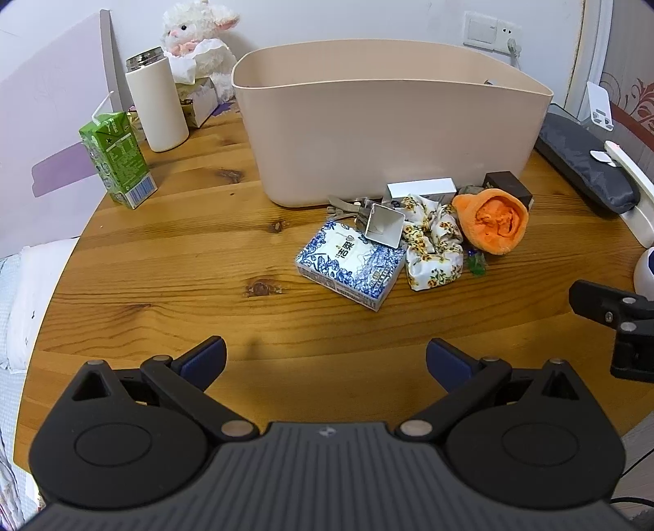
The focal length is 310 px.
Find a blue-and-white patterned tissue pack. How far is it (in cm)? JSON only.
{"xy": [352, 268], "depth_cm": 19.8}
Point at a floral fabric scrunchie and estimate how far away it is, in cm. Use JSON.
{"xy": [433, 253], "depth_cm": 21.5}
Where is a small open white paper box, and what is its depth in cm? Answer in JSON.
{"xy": [383, 226], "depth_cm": 19.7}
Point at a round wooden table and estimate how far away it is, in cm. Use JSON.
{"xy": [164, 262], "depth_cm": 24.2}
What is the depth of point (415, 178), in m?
0.25
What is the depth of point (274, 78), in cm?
32.2
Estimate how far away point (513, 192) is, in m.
0.23
